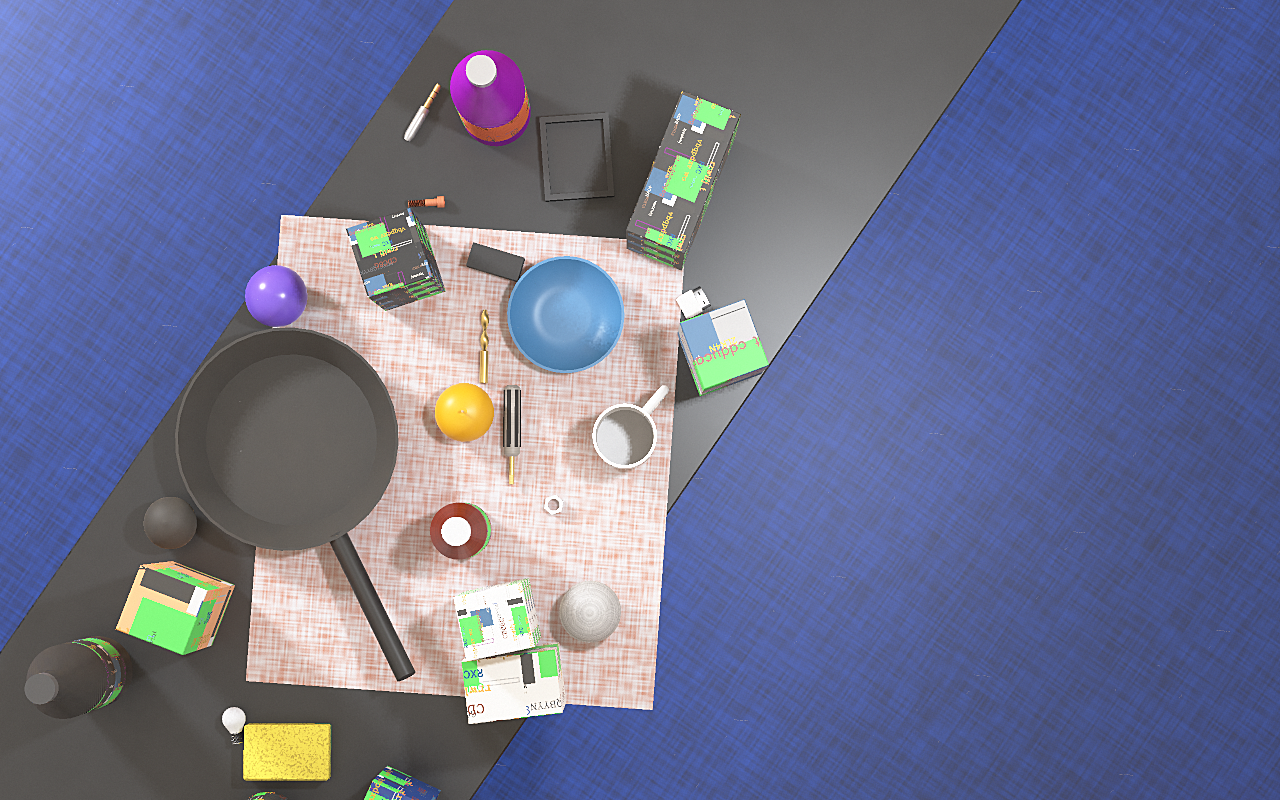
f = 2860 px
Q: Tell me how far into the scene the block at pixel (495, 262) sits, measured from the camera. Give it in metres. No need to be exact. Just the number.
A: 3.1
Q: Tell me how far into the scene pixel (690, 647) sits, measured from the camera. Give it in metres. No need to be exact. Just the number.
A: 3.7
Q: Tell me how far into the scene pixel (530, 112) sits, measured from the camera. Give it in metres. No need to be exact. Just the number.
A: 3.1
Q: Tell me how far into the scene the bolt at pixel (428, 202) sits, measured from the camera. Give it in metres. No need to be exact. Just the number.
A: 3.1
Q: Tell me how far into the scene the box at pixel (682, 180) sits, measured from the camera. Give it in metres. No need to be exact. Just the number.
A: 2.9
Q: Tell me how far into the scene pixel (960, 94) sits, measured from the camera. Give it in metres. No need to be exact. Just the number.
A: 3.8
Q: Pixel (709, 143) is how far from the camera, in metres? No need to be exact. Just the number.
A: 2.9
